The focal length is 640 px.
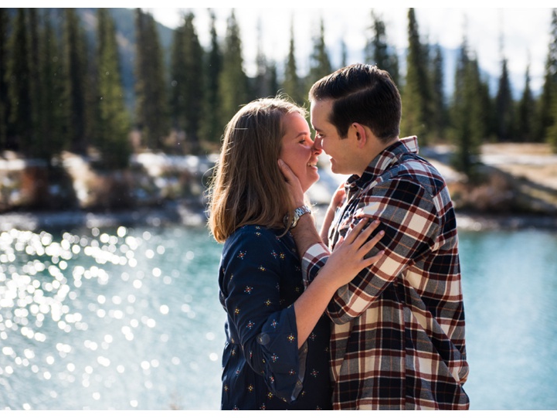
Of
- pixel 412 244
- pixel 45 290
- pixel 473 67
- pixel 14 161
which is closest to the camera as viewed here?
pixel 412 244

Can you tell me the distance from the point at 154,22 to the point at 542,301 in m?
29.8

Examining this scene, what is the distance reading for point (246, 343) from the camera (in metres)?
2.01

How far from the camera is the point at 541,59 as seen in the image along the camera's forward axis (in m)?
40.4

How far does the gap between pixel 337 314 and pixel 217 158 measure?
0.80 metres

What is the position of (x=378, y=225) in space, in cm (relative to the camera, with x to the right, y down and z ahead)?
(32, 5, 203)

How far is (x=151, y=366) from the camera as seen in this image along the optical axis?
11096 millimetres

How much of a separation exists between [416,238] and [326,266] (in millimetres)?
298

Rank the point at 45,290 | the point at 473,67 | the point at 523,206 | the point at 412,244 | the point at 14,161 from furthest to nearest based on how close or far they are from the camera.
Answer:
the point at 473,67 > the point at 14,161 > the point at 523,206 > the point at 45,290 > the point at 412,244

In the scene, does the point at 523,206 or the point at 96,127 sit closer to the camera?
the point at 523,206

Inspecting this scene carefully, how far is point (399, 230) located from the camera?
6.62ft

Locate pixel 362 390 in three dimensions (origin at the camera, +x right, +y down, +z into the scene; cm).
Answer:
(28, 61, 216)

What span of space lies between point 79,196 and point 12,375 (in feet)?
55.4

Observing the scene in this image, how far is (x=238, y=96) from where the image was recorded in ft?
111

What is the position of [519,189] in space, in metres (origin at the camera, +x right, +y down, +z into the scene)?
(10.13, -0.81, 26.93)

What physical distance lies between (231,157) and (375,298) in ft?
2.30

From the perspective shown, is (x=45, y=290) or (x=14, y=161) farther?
(x=14, y=161)

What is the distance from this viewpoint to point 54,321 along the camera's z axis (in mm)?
13147

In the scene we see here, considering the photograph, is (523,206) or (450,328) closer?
(450,328)

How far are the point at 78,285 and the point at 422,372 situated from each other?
14.9 m

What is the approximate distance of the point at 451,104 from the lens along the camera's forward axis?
3698cm

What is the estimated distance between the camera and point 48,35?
3235cm

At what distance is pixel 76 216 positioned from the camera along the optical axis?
24872 mm
